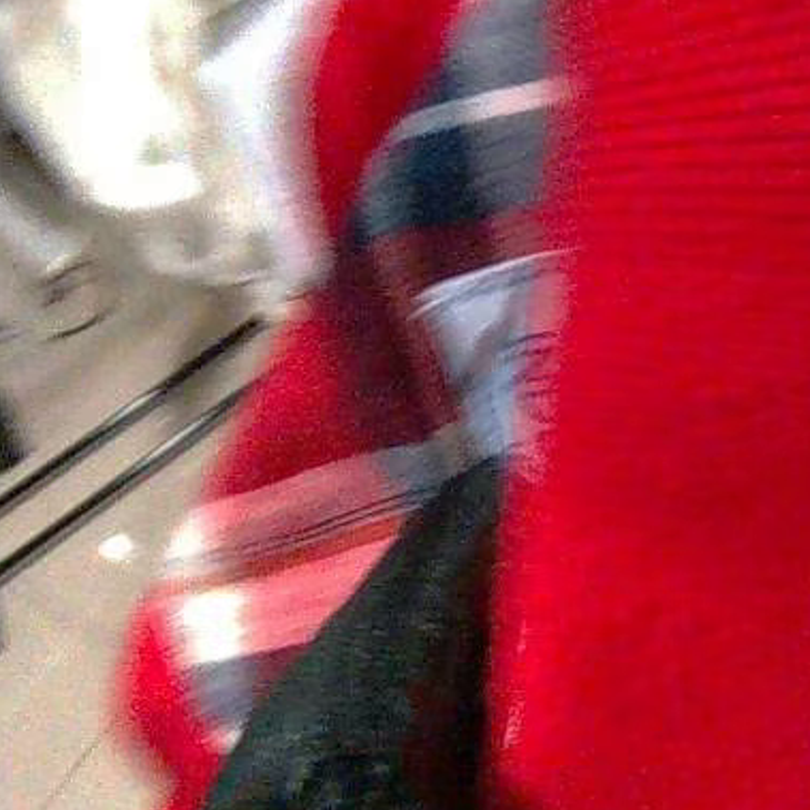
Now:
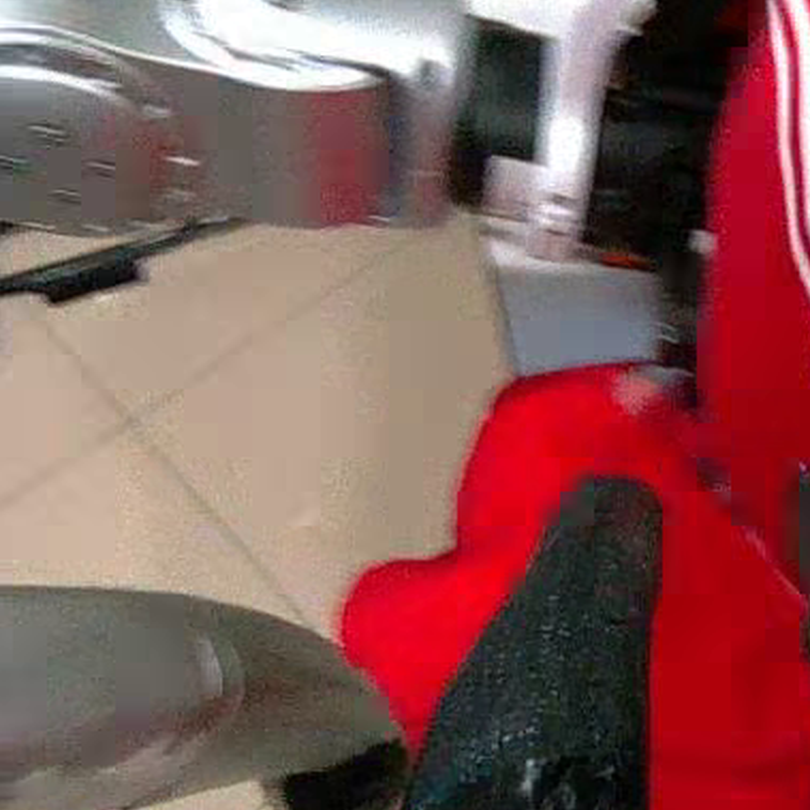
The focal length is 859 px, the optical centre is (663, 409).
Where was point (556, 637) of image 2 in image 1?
on the gripper
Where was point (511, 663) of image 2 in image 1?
on the gripper
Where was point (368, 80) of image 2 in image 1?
out of view
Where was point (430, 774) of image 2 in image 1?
on the gripper
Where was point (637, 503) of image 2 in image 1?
on the gripper
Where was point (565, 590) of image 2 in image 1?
on the gripper
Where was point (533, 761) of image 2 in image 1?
on the gripper
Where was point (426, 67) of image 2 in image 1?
out of view
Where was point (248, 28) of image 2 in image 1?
out of view
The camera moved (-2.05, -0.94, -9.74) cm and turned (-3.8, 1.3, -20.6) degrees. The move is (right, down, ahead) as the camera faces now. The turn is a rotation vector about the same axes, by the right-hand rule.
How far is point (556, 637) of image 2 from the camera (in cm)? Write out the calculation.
Match in image 1: it moves with the camera, so can't triangulate
Depth by eye ≈ 6.7 cm
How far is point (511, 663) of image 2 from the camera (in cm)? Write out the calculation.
Match in image 1: it moves with the camera, so can't triangulate
Depth by eye ≈ 6.5 cm
